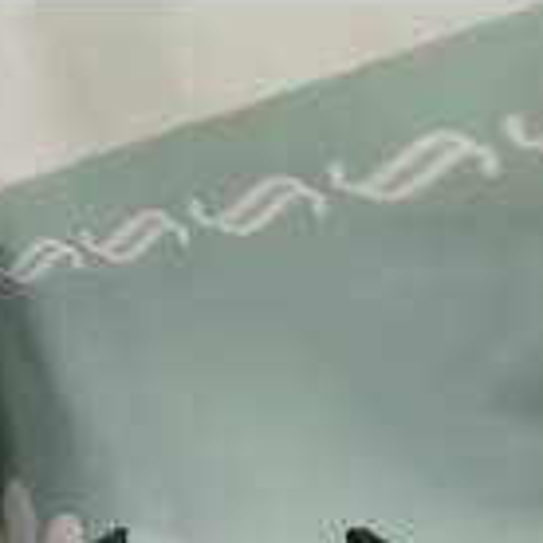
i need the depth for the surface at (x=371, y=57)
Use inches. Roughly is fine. That's 7 inches.
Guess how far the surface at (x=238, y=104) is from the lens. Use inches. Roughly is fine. Roughly 8 inches from the viewpoint.
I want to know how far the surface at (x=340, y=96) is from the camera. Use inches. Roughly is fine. 7 inches from the camera.
